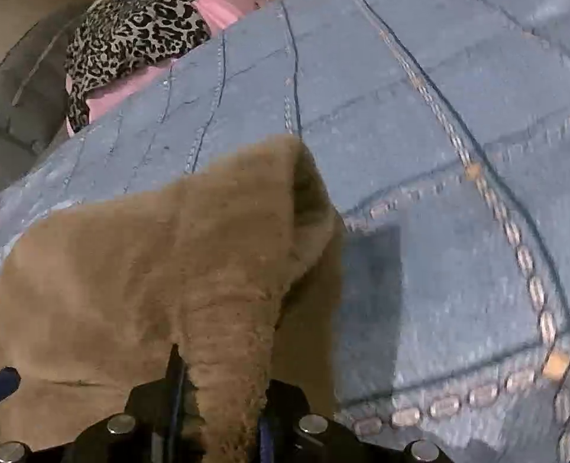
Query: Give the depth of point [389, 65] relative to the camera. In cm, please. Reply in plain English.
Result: The range from the camera to point [389, 65] is 32.9 cm.
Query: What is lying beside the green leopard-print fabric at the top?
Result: The leopard print is black and grey, not green; pink fabric is beside it.
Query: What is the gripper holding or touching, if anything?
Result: The gripper is pinching a piece of soft brown fabric.
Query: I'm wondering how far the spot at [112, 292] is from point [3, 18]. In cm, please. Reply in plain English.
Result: The segment joining point [3, 18] and the spot at [112, 292] has a length of 263.3 cm.
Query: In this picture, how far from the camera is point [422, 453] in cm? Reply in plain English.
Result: The depth at point [422, 453] is 6.6 cm.
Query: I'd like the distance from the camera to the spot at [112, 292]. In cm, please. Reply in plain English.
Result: Seen from the camera, the spot at [112, 292] lies at a depth of 13.8 cm.
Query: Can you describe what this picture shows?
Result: A dark gripper grasps a bunched brown cloth over a blue denim-like surface with stitched lines, with leopard-print and pink fabric in the background.
